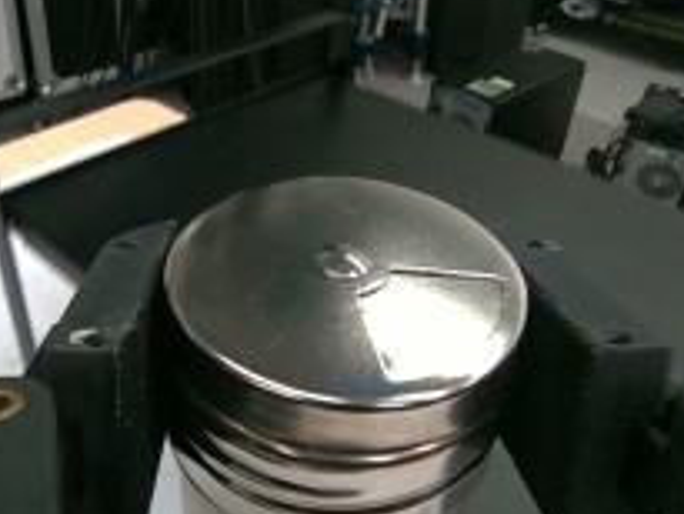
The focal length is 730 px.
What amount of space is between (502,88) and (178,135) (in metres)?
1.372

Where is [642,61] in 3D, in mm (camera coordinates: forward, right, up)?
(2727, 1068, 706)

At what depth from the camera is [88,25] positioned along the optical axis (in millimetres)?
1937

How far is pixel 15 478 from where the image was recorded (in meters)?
0.054

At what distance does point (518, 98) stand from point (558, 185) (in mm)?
1330

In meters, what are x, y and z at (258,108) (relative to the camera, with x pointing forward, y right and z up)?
(0.362, -0.043, 0.075)

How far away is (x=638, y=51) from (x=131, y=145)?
274.6 cm

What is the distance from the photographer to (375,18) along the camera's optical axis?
229.6cm

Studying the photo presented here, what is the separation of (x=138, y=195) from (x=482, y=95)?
1.359 meters

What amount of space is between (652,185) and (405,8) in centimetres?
117.3

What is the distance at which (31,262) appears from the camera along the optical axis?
1.558 feet

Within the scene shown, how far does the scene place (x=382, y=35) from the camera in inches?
94.58

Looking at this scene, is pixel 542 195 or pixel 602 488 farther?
pixel 542 195

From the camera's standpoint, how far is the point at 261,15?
1835 mm

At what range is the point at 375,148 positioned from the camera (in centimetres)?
34.0

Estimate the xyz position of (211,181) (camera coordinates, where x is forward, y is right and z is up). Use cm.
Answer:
(30.3, -5.6, 3.2)

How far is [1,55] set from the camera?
1765 mm

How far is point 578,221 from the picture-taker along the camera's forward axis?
11.89 inches

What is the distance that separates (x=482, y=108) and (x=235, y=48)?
127.4 centimetres
